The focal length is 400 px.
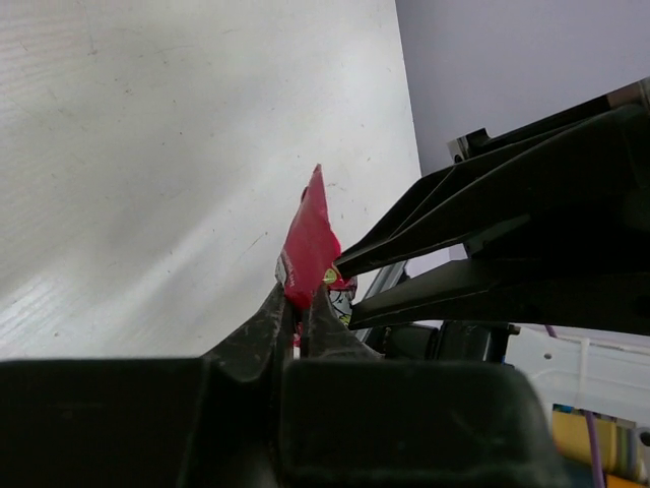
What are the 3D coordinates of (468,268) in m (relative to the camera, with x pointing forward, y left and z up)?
(0.167, -0.063, -0.009)

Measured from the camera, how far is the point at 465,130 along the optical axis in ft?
1.886

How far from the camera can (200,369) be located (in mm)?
41

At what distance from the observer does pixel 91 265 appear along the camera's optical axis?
0.192 m

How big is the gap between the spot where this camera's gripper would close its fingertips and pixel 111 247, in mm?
112

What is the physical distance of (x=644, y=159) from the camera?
10.2 cm

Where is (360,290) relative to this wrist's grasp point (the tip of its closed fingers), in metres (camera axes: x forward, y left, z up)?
(0.291, -0.052, -0.030)

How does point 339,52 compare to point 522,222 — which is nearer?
point 522,222

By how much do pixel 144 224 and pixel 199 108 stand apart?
0.079m

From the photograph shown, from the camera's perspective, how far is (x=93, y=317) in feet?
0.637

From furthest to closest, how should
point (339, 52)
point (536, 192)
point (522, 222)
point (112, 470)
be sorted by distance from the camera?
point (339, 52) → point (522, 222) → point (536, 192) → point (112, 470)

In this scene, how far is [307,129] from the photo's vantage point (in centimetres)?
33.4

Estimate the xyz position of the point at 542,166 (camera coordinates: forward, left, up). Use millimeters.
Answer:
(119, -68, 25)

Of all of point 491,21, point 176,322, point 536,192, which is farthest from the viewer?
point 491,21

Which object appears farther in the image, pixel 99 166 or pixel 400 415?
pixel 99 166

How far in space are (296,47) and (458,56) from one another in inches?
12.05

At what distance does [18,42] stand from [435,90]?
513 millimetres

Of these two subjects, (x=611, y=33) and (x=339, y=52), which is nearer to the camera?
(x=339, y=52)

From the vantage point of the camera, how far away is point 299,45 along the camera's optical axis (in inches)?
12.47

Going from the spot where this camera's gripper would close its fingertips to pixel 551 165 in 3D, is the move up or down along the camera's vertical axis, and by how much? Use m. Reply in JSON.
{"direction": "up", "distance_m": 0.041}

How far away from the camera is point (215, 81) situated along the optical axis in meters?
0.248

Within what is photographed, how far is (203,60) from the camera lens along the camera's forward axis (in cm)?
23.9

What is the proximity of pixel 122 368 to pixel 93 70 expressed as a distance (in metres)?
0.199

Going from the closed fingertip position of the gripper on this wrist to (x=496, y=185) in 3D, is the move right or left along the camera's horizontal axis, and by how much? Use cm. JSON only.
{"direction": "right", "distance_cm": 6.4}

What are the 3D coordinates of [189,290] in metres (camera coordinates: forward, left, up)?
(0.243, 0.078, -0.026)

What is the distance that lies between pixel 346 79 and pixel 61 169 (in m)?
0.282

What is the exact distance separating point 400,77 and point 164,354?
42.7cm
